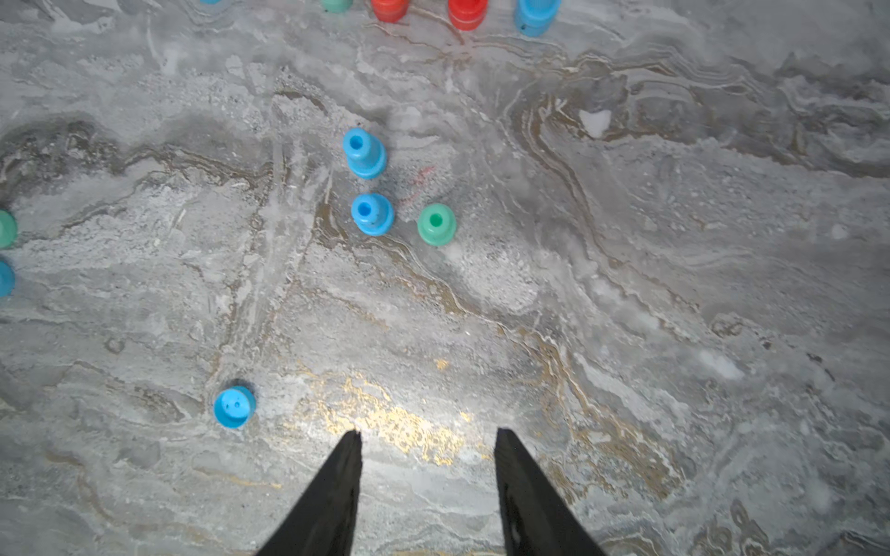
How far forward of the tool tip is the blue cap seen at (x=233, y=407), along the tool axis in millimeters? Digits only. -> 97
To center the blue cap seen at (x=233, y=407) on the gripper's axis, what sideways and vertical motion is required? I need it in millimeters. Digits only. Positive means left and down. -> [144, 94]
